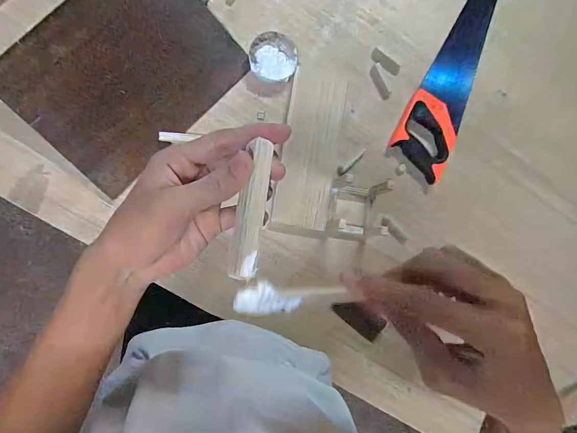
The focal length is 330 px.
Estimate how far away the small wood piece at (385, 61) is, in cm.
62.0
